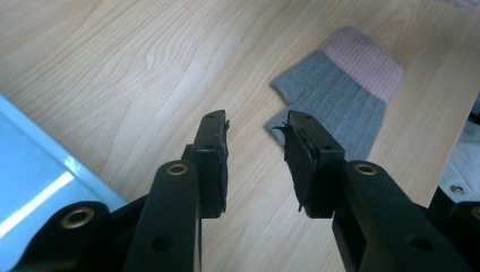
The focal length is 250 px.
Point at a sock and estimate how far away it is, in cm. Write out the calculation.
Location: (339, 86)
Edges: (284, 71), (382, 114)
Apparent size = sqrt((382 - 284)^2 + (114 - 71)^2) = 107 px
True size: about 10.2 cm
Depth = focal length * true size / apparent size = 250 * 10.2 / 107 = 23.8 cm
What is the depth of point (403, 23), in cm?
29.2
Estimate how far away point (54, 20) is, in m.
0.213
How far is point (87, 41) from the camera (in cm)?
21.2
